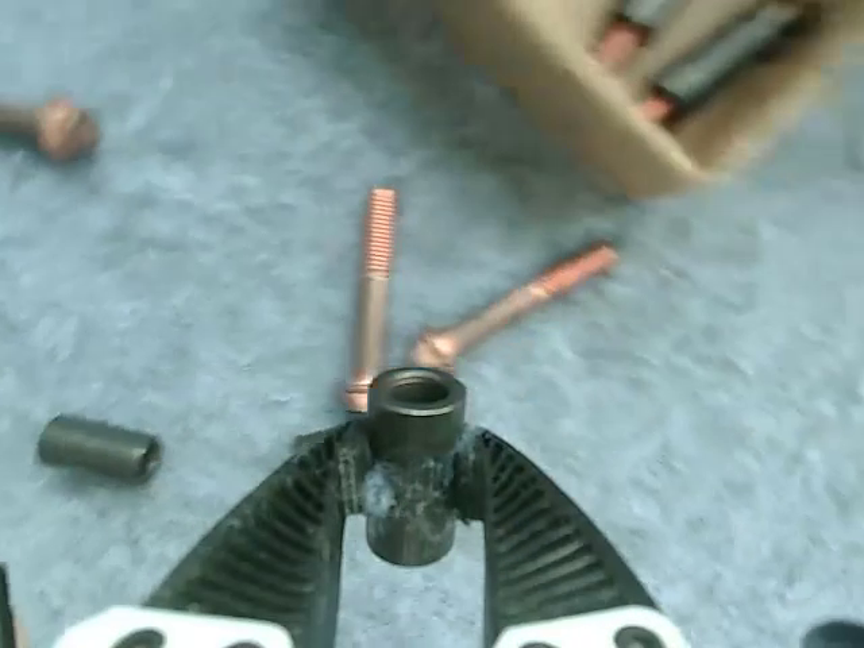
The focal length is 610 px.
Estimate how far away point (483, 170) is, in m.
0.21
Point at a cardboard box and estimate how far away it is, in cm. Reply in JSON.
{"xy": [535, 43], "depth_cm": 16.0}
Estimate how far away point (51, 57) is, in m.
0.21
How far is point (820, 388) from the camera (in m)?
0.21
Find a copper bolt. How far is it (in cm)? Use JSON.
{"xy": [439, 347], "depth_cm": 20.1}
